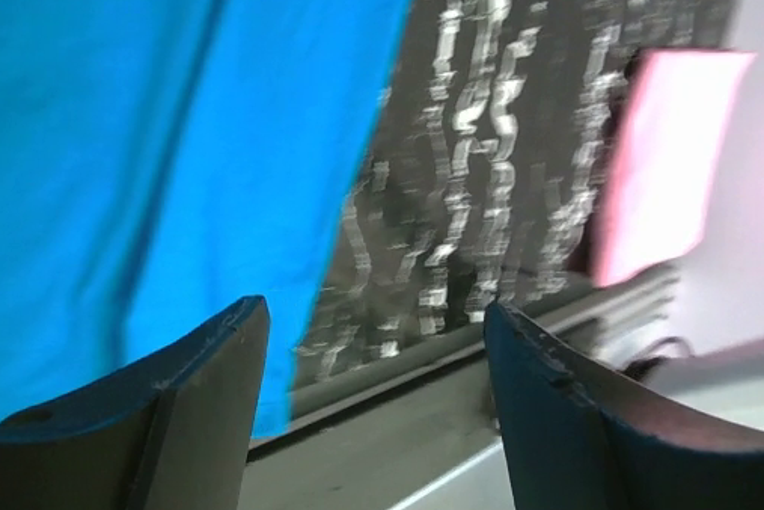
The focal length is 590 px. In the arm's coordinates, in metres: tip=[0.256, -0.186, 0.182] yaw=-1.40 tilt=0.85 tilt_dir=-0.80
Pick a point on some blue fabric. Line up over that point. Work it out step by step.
Blue fabric: pixel (148, 65)
Where the gripper would land: (120, 161)
Error right in the image ≈ 0.018 m
Error up in the image ≈ 0.040 m
Image right, in the arm's axes = (cos(yaw), sin(yaw)) = (cos(-1.40), sin(-1.40)) = (0.170, -0.985)
Image up, in the arm's axes = (-sin(yaw), cos(yaw)) = (0.985, 0.170)
Move = error right × image right + error up × image up = 0.018 × (0.170, -0.985) + 0.040 × (0.985, 0.170) = (0.042, -0.011) m
New position = tip + move = (0.256, -0.186) + (0.042, -0.011) = (0.298, -0.197) m
Length of the move = √(0.042² + (-0.011)²) = 0.043 m
Lined up before the move (within 0.02 m)? 0.043 ≥ 0.02, so no
